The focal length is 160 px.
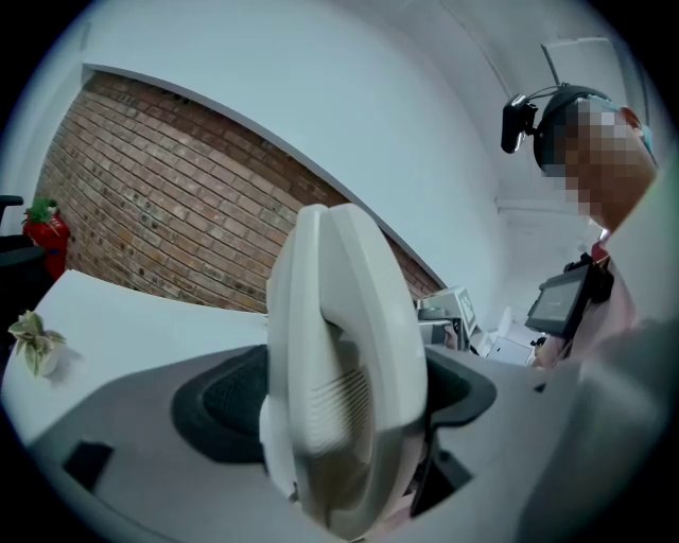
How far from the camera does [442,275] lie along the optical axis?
1102 millimetres

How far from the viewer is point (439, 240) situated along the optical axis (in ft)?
3.241

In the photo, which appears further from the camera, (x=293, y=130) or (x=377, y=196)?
(x=377, y=196)

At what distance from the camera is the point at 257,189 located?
620 mm

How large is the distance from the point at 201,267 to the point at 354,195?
76.8cm

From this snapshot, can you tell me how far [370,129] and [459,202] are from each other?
881mm

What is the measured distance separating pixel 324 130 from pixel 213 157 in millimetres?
493

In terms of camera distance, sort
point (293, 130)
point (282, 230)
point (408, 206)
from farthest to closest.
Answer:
point (408, 206) > point (282, 230) > point (293, 130)

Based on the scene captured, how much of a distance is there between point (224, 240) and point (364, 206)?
25.85 inches

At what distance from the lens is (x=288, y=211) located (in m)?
0.699

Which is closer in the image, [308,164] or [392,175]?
[308,164]

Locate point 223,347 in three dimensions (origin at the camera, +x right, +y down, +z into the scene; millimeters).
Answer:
(-319, 212, 357)

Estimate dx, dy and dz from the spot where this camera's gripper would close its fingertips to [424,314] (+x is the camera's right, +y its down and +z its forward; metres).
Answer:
(0.107, 0.007, 0.088)

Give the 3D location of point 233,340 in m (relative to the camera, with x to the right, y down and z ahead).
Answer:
(-0.317, 0.213, 0.405)

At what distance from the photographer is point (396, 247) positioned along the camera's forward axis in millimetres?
1006

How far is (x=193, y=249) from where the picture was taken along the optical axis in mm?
558

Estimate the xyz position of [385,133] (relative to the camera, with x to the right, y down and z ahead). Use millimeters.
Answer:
(230, -693, 647)

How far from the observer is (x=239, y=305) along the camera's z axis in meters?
0.695

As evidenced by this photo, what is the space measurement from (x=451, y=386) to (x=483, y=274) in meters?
2.122

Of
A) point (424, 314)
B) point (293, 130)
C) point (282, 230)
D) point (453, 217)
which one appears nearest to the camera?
point (424, 314)

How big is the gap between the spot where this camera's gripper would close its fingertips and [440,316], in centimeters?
14.2

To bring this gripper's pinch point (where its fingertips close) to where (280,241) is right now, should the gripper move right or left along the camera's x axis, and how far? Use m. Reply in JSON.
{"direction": "left", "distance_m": 0.285}

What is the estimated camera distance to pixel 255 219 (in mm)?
647

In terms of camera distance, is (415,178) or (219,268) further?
(415,178)

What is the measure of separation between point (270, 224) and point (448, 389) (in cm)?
77.2

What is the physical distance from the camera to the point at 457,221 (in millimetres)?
1040

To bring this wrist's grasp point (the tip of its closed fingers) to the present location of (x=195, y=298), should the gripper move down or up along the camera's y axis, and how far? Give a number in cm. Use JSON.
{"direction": "down", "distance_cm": 8.1}
